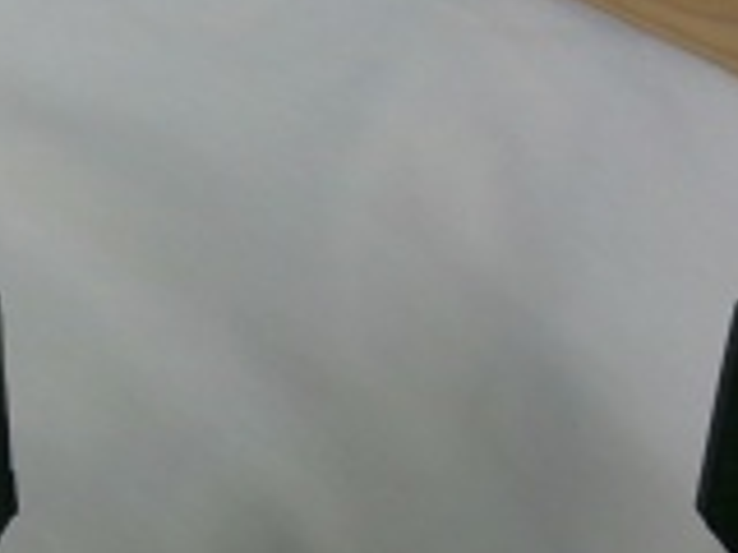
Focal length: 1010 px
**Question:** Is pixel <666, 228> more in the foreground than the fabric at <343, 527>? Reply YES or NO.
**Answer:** NO

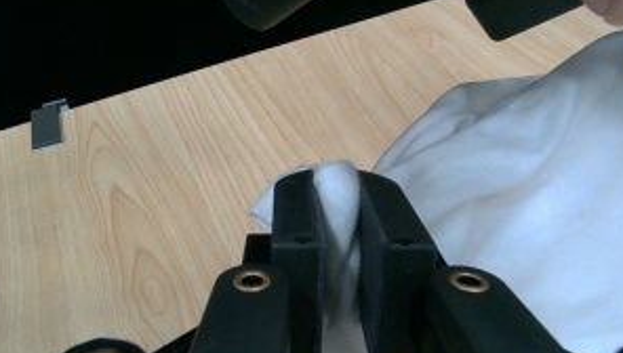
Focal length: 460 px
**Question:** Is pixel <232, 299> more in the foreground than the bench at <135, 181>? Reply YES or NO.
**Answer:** YES

